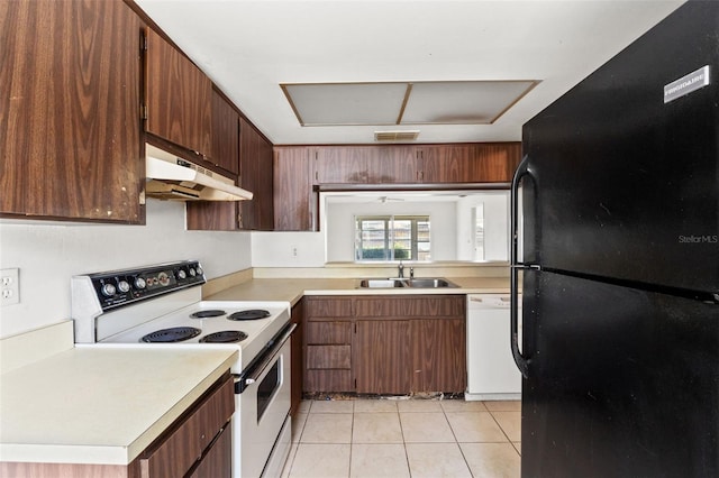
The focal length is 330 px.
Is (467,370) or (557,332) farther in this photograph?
(467,370)

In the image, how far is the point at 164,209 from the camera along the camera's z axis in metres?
1.81

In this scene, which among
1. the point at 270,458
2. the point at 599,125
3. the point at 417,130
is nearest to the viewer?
the point at 599,125

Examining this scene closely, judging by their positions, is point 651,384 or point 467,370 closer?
point 651,384

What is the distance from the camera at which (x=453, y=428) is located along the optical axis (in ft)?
7.39

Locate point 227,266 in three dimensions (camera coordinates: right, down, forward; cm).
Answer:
(-103, 22, 261)

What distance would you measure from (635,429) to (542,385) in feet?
1.30

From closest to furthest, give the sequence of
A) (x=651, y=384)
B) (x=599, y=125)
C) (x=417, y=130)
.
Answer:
(x=651, y=384) < (x=599, y=125) < (x=417, y=130)

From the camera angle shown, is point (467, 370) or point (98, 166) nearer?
point (98, 166)

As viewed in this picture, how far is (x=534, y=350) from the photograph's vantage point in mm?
1228

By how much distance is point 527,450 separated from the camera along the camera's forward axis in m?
1.30

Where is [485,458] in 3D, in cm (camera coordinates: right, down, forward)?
(74, 129, 195)

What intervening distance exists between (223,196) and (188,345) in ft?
2.87

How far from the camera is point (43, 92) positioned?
2.60 feet

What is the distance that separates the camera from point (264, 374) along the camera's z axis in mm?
1468

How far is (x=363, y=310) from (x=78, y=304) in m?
1.76

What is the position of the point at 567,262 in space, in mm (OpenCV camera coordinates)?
(639, 71, 1021)

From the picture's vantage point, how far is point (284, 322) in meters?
1.92

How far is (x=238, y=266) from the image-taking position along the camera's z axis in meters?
2.83

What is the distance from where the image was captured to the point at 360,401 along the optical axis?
8.56 ft

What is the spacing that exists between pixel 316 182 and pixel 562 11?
2012mm

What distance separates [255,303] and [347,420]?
1.09 metres

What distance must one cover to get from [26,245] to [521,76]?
214 centimetres
